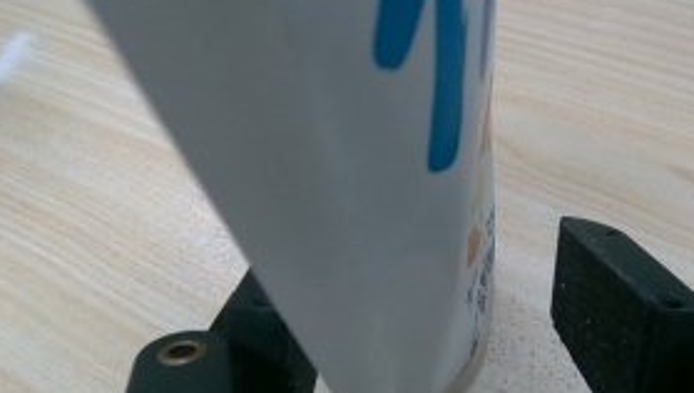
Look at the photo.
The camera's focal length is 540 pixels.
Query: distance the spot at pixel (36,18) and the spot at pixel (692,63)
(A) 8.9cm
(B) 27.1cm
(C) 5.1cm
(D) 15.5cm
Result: B
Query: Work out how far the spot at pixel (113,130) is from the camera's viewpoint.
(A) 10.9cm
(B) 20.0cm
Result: B
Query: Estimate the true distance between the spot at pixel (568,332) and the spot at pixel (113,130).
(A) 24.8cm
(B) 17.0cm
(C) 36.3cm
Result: B
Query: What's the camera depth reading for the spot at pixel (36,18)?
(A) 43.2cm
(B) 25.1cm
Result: B
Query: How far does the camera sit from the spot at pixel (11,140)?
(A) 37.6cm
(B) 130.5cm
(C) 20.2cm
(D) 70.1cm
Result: C
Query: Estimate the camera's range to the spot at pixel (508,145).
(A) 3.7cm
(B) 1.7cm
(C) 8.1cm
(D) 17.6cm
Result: D
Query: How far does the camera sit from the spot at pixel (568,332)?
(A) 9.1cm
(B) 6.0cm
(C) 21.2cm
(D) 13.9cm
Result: A
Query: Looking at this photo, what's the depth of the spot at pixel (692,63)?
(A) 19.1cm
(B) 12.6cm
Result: A
